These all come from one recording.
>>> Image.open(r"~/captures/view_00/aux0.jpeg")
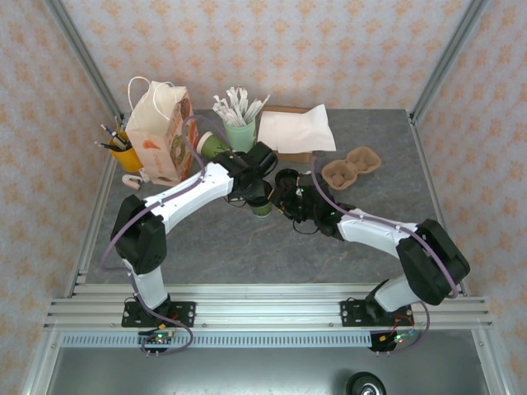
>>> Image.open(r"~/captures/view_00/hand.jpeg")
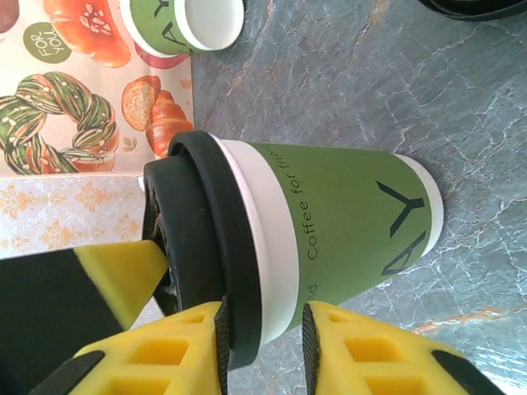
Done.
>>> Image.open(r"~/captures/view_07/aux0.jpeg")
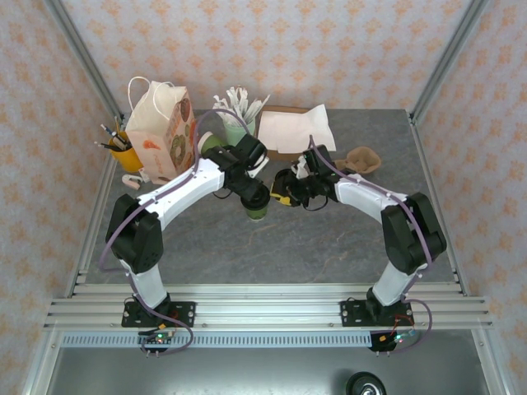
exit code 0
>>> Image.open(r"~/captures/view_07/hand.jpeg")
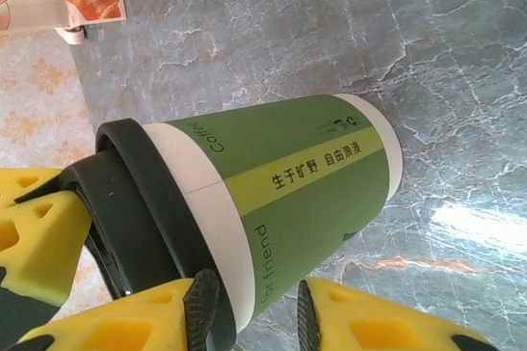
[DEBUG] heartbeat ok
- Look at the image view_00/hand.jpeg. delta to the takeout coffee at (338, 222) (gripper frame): right by 25 millimetres; up by 13 millimetres; forward by 30 millimetres
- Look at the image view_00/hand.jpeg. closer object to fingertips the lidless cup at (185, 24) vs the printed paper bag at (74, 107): the lidless cup
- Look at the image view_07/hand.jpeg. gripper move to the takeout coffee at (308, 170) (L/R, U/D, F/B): right by 19 millimetres; up by 12 millimetres; forward by 43 millimetres
